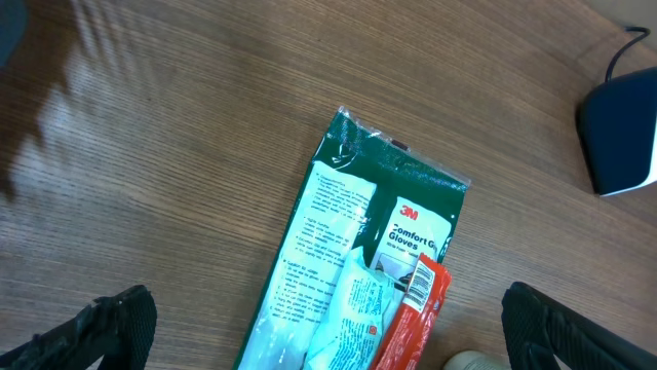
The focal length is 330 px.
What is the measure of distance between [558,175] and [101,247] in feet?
1.37

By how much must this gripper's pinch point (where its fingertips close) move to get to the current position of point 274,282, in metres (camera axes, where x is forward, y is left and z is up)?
(0.133, 0.037, -0.032)

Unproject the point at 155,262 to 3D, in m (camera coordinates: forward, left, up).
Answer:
(0.219, 0.116, -0.051)

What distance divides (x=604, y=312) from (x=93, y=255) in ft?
1.54

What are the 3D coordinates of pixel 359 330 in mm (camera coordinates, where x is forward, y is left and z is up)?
(215, -19, -94)

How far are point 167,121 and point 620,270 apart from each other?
0.47 m

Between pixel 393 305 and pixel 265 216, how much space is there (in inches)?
4.32

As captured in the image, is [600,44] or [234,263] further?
[600,44]

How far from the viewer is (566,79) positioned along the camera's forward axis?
376mm

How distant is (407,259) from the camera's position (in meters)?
0.26

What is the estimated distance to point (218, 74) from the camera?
0.25m

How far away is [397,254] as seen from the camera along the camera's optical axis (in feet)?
0.85

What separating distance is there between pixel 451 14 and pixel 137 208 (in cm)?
33.1

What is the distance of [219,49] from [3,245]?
184 mm

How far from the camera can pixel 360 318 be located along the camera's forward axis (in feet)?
0.71

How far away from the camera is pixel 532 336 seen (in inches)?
3.10

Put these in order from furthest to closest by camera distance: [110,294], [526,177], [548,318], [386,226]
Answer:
[526,177] → [386,226] → [110,294] → [548,318]

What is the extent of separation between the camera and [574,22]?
394 millimetres

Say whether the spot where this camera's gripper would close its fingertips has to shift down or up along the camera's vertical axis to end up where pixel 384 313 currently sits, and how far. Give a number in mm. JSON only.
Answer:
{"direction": "down", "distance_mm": 51}

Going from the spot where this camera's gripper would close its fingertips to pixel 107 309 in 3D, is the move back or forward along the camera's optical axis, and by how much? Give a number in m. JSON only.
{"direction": "back", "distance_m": 0.020}

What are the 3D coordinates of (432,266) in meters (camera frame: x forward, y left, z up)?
(0.239, -0.074, -0.058)

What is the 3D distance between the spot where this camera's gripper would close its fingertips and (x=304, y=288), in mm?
143

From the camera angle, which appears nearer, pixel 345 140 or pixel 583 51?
pixel 345 140

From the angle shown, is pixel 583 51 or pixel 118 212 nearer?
pixel 118 212

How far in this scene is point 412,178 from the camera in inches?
10.79

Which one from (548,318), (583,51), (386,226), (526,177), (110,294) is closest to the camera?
(548,318)

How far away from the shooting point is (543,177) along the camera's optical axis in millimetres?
343
